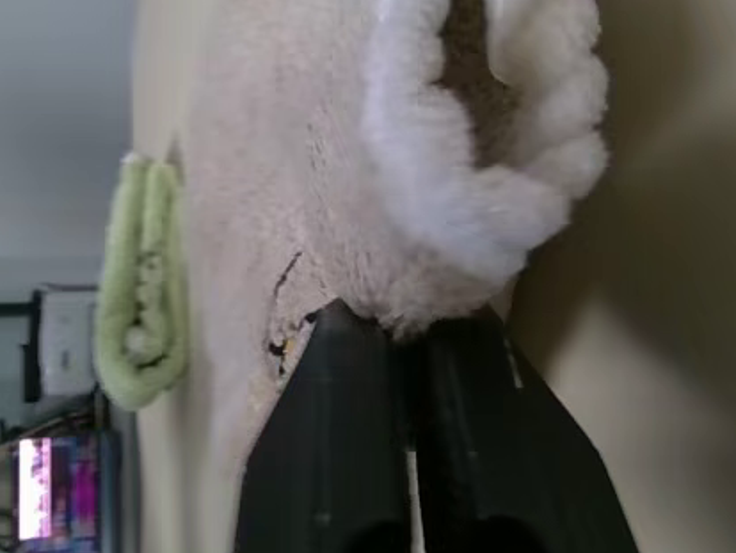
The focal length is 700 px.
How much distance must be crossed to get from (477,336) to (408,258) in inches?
0.41

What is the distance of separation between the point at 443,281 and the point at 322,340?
0.013 m

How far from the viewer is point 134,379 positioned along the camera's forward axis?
1.249ft

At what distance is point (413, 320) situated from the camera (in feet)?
0.237

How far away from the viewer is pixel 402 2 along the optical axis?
0.068 meters

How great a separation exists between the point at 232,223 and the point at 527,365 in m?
0.100

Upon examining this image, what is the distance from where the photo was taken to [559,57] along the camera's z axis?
69 mm

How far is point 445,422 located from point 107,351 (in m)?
0.348

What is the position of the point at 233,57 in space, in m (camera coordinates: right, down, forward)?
(-0.031, -0.050, 0.157)

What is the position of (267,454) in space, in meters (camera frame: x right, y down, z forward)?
(-0.009, 0.017, 0.066)

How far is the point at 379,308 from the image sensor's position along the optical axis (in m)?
0.074

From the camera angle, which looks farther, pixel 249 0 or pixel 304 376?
pixel 249 0

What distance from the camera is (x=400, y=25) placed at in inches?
2.69

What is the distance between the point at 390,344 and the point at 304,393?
0.41 inches

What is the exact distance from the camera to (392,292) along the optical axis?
0.073 metres

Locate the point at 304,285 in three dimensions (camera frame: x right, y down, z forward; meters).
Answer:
(-0.010, 0.001, 0.115)

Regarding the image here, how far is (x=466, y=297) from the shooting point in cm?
7.1

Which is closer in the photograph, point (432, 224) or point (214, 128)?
point (432, 224)

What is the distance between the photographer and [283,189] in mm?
125

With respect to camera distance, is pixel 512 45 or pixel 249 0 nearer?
pixel 512 45

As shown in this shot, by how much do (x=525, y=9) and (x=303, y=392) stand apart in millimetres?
43
